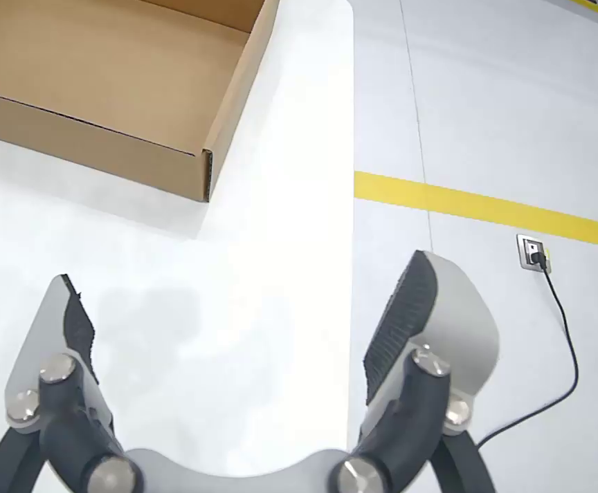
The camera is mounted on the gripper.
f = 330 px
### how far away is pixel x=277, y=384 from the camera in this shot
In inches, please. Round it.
Around 9 in

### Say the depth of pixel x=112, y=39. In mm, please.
Around 292 mm

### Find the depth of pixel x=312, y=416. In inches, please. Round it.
Around 9 in

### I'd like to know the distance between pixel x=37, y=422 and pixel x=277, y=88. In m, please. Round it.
Around 0.32 m

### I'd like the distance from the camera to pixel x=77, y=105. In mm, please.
Around 261 mm

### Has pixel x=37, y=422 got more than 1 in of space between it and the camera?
Yes

